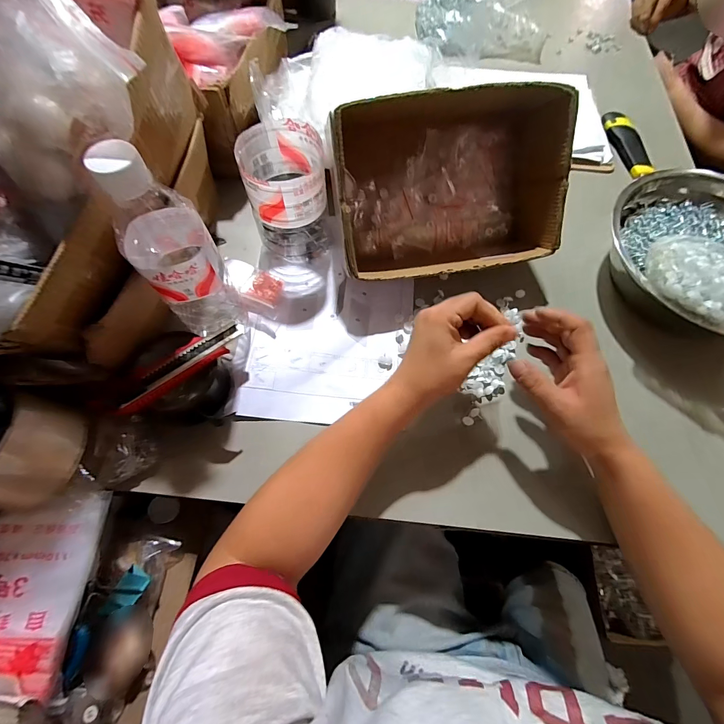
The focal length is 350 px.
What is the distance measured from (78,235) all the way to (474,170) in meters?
0.418

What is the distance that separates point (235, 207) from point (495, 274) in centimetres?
38.9

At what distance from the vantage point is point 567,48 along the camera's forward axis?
0.725 metres

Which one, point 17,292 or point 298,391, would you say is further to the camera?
point 298,391

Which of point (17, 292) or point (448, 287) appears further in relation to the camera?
point (448, 287)

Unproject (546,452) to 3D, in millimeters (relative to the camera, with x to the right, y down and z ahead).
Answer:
(199, 97, 378)

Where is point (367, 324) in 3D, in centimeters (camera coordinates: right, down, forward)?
(0.7, -4.7, 43.3)

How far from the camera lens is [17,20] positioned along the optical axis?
0.695 ft

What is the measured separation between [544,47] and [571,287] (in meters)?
0.586

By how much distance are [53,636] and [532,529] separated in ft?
1.386

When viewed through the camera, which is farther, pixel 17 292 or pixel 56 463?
pixel 56 463

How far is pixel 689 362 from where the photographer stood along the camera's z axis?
432 mm

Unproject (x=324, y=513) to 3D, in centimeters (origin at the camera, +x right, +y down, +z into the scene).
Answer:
(-3.1, 12.4, 28.7)

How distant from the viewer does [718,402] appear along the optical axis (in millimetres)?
415

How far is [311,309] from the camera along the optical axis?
440mm

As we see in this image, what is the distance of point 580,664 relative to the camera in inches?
20.07

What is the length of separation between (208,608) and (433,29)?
0.964m

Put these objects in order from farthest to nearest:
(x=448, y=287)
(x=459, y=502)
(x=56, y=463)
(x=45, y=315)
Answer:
(x=448, y=287) → (x=459, y=502) → (x=56, y=463) → (x=45, y=315)

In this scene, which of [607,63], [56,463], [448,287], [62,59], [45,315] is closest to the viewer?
[62,59]

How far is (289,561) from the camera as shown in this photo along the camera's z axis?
27.6cm

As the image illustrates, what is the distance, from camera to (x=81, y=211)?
0.837 feet

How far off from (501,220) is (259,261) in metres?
0.326

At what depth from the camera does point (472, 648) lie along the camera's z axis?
43.1 centimetres
